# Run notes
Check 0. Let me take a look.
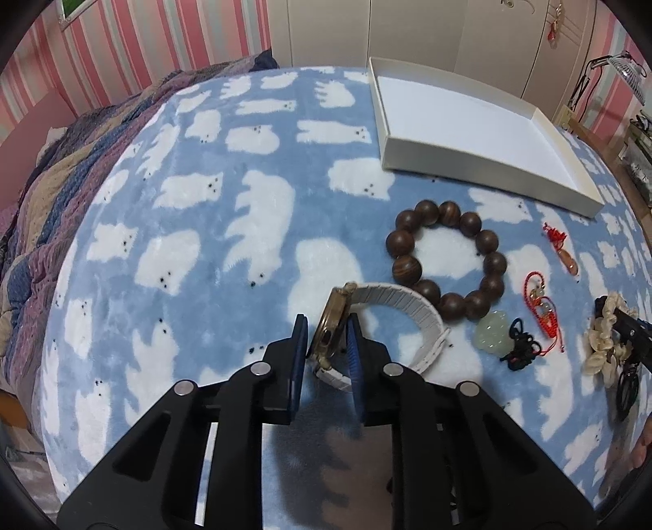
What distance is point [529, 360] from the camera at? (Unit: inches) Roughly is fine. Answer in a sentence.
Looking through the camera, point [529, 360] is about 5 in away.

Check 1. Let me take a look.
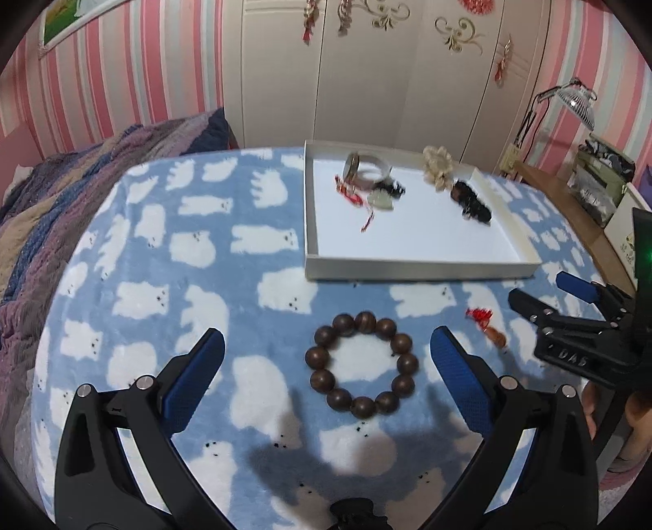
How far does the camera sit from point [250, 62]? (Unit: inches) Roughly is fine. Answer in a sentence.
Looking through the camera, point [250, 62] is about 29 in away.

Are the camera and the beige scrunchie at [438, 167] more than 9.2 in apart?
yes

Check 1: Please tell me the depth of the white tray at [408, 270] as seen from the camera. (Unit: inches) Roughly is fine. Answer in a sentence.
Relative to the camera, the white tray at [408, 270] sits at a depth of 10 in.

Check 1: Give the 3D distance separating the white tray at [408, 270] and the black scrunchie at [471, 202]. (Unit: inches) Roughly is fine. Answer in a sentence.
The white tray at [408, 270] and the black scrunchie at [471, 202] sit about 8 in from each other.

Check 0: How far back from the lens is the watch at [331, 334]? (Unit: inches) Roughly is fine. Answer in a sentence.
The estimated depth of the watch at [331, 334] from the camera is 5 in.

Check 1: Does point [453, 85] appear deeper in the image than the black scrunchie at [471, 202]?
yes

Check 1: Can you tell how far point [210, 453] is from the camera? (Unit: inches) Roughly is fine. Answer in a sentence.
The distance between the lens and point [210, 453] is 5 in.

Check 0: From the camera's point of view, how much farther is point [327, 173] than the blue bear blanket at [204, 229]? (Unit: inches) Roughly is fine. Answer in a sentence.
Along the depth axis, point [327, 173] lies beyond the blue bear blanket at [204, 229] by 1 in.

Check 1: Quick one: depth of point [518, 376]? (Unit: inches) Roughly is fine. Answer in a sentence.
The estimated depth of point [518, 376] from the camera is 8 in.

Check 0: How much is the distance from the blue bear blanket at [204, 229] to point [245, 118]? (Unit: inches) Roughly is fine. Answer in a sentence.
The vector from the blue bear blanket at [204, 229] to point [245, 118] has a length of 6 in.

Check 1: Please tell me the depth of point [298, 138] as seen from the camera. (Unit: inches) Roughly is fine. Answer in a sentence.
The distance from the camera to point [298, 138] is 41 in.

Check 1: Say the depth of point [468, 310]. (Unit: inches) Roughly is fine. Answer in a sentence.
Looking through the camera, point [468, 310] is about 10 in away.

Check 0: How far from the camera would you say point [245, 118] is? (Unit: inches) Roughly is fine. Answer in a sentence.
Seen from the camera, point [245, 118] lies at a depth of 10 in.

